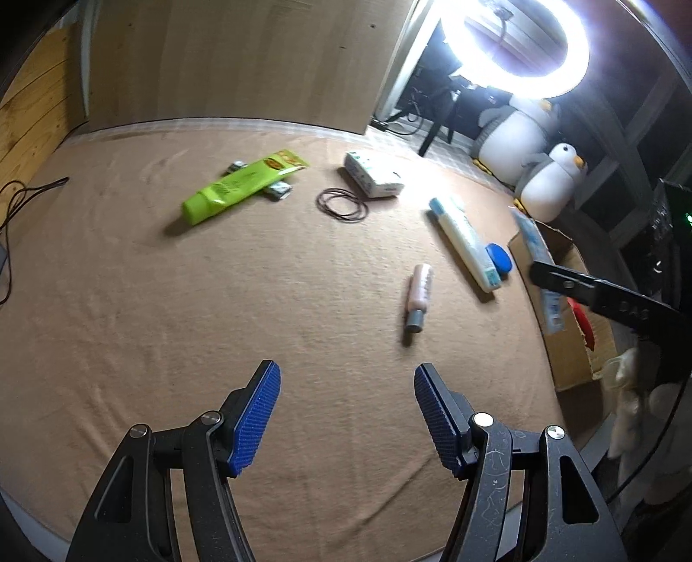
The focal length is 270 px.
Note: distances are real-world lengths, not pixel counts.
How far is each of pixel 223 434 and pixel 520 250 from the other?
43.9cm

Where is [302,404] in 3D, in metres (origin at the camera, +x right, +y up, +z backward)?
(-0.033, -0.081, -0.182)

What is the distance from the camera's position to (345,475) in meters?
0.16

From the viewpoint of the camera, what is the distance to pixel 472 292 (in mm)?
295

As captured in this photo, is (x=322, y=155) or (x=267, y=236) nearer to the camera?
(x=267, y=236)

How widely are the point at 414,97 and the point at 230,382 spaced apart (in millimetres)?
576

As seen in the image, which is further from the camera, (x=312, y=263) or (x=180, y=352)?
(x=312, y=263)

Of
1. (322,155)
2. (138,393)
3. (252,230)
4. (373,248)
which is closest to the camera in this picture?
(138,393)

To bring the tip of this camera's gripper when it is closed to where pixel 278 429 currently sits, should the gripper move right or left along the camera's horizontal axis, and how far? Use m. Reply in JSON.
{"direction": "left", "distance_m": 0.049}

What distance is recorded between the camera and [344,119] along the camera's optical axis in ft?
1.29

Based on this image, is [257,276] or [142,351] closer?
[142,351]

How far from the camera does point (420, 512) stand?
157mm

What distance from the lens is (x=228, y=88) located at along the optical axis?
30.4 cm

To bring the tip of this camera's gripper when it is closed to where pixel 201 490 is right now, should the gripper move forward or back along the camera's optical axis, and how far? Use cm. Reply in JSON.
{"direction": "back", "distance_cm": 8.7}

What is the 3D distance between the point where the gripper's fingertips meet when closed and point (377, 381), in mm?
89

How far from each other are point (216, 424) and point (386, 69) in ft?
1.64

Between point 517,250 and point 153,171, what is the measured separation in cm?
53.7

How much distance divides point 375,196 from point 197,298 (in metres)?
0.24

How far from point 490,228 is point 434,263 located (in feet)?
0.59

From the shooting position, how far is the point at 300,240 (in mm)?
256

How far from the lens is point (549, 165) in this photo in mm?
394

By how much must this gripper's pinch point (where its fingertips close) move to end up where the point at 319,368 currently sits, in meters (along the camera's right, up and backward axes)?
(-0.021, -0.023, -0.069)

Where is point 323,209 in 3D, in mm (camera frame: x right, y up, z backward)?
(-27, 96, -287)

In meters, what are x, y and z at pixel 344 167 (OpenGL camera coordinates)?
(-0.005, 0.177, -0.341)

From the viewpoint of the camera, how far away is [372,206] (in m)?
0.32

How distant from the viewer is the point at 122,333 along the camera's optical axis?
15.7 cm

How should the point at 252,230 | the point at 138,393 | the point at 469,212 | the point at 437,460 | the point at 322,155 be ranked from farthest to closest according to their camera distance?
the point at 469,212, the point at 322,155, the point at 252,230, the point at 437,460, the point at 138,393
